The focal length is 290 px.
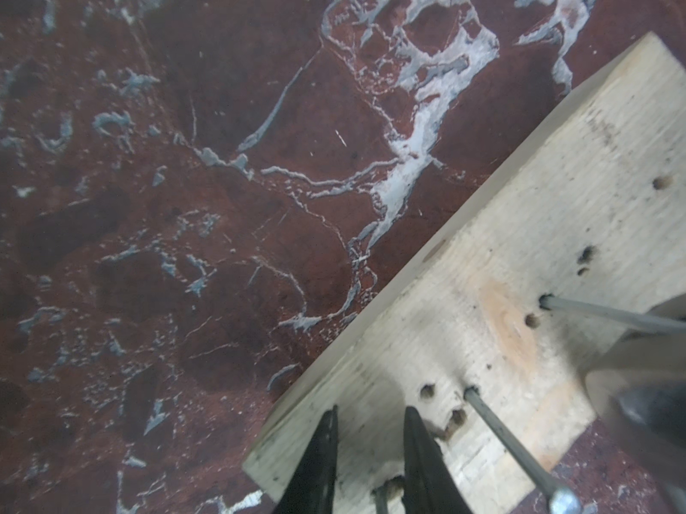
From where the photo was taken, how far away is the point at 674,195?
91mm

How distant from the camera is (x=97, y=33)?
0.460ft

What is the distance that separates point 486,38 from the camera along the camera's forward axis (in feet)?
0.430

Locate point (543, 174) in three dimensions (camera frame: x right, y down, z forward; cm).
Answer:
(7.0, -2.7, 9.4)

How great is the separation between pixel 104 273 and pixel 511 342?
174mm

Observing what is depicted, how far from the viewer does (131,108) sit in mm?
140

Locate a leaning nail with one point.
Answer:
(618, 316)

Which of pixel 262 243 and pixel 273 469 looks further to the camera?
pixel 262 243

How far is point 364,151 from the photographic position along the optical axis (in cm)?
13.5

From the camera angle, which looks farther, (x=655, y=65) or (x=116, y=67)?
(x=116, y=67)

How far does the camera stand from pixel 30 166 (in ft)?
0.469

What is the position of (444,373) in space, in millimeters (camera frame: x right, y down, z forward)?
(35, 38, 97)

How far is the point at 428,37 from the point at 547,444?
6.56 inches

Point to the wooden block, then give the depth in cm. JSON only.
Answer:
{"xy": [559, 214], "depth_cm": 9.4}

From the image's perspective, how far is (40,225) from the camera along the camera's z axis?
0.471ft

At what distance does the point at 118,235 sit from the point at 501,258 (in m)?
0.164

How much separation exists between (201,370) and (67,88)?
0.133 m

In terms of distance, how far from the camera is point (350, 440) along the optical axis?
9.9 cm
